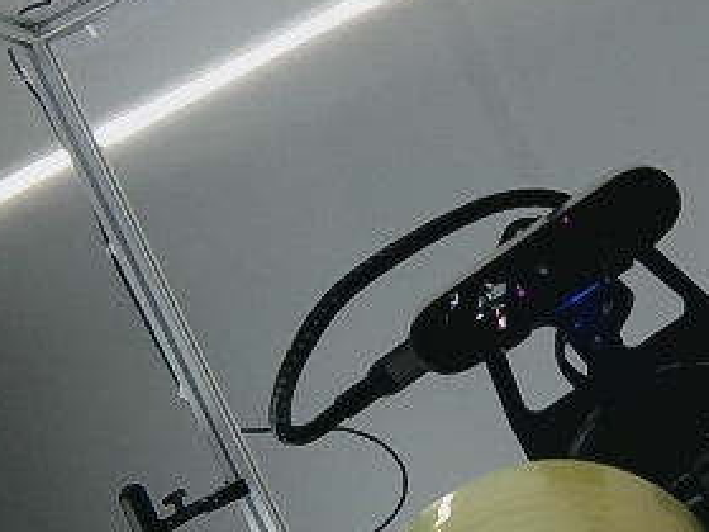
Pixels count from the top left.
Say which is nearer to the lens: the surface at (82, 168) or the surface at (272, 168). Format: JSON
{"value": "surface at (82, 168)"}

What's nearer the camera in this picture, the surface at (284, 216) or the surface at (652, 510)? Format: JSON
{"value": "surface at (652, 510)"}

quick check: the surface at (692, 497) or the surface at (206, 160) closer to cam? Format: JSON
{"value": "surface at (692, 497)"}

Could you estimate how far the surface at (279, 51) is from the camera? Answer in m. Format: JSON
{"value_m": 2.73}

Quick check: how far is the surface at (206, 160) from the surface at (279, 51)? Answer in m. Format: JSON
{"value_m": 0.30}

Checking: how far is the surface at (652, 510) from the surface at (82, 168)? Answer in m. Format: JSON
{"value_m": 1.34}

Straight-line distance, the surface at (284, 216) to the surface at (692, 497)? Answer in m. Format: JSON
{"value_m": 2.51}

